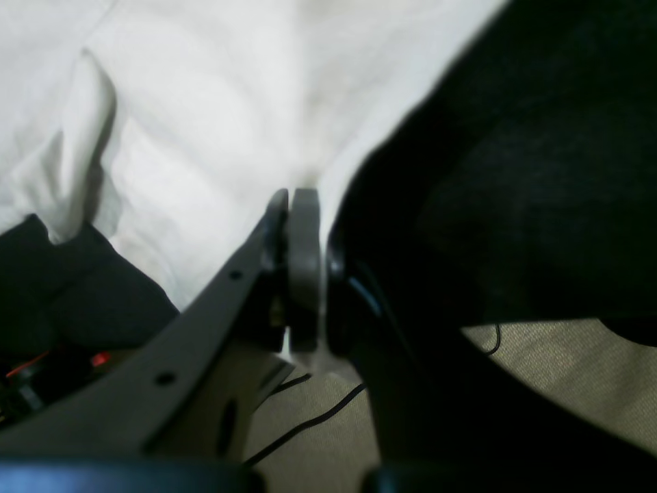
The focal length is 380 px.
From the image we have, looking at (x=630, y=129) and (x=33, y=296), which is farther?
(x=33, y=296)

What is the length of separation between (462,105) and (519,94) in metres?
0.012

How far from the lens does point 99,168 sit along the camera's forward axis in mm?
159

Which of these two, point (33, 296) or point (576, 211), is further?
point (33, 296)

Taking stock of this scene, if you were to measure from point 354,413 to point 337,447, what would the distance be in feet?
0.514

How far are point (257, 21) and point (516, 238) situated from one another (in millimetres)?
91

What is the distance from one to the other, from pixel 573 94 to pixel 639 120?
1.3 cm

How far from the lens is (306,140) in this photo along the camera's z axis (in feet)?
0.348

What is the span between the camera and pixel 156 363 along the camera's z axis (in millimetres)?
59

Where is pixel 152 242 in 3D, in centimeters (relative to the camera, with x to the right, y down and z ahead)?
(-7.5, -0.2, 15.6)

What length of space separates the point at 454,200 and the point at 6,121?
0.721 feet

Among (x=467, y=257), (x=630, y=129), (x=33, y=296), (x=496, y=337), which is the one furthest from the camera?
(x=496, y=337)

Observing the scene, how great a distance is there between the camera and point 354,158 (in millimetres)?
97

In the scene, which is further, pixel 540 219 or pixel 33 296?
pixel 33 296

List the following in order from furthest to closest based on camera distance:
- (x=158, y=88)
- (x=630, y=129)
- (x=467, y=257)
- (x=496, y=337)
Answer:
(x=496, y=337)
(x=158, y=88)
(x=467, y=257)
(x=630, y=129)

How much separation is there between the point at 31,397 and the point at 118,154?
5.65 inches

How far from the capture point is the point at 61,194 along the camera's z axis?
0.168 metres

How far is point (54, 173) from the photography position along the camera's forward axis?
169 millimetres

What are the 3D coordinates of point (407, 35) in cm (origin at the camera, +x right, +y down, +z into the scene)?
(1.9, -5.0, 9.0)

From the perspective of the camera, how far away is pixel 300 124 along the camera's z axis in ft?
0.351

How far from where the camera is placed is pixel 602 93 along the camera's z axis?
0.079 meters

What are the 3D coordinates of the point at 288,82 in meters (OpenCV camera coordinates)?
(-0.012, -0.047, 0.106)

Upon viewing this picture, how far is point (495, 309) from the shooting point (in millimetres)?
103
